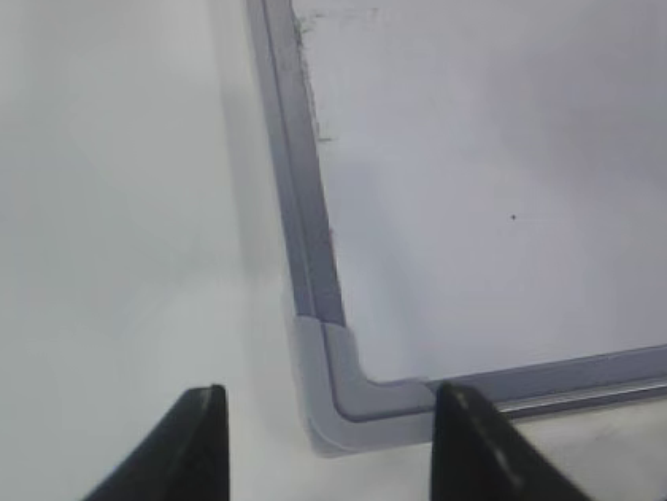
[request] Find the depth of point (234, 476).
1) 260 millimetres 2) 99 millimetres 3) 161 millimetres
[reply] 1
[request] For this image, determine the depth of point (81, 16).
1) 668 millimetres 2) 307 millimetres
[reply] 2
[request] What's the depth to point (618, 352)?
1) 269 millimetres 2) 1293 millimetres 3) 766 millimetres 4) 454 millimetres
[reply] 1
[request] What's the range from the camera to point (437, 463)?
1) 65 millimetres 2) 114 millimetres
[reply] 2
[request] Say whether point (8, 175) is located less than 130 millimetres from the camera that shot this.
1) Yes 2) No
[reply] 2
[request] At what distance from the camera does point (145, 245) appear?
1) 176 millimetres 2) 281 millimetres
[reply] 2
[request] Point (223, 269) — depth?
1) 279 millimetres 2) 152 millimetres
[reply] 1
